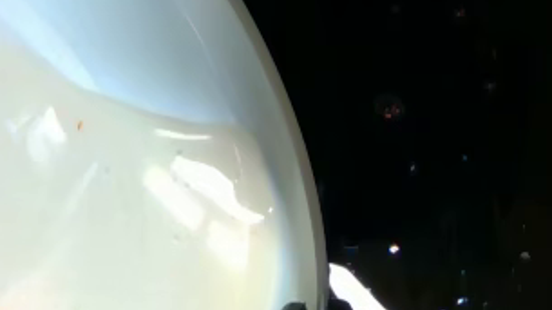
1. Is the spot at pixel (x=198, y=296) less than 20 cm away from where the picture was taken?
yep
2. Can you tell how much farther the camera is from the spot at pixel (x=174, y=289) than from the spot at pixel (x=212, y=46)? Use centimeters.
2.0
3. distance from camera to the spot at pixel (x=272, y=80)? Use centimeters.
10.1
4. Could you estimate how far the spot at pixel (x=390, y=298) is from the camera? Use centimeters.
11.5
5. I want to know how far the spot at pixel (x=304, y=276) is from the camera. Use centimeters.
11.4
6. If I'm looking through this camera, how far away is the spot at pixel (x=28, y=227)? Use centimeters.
12.2
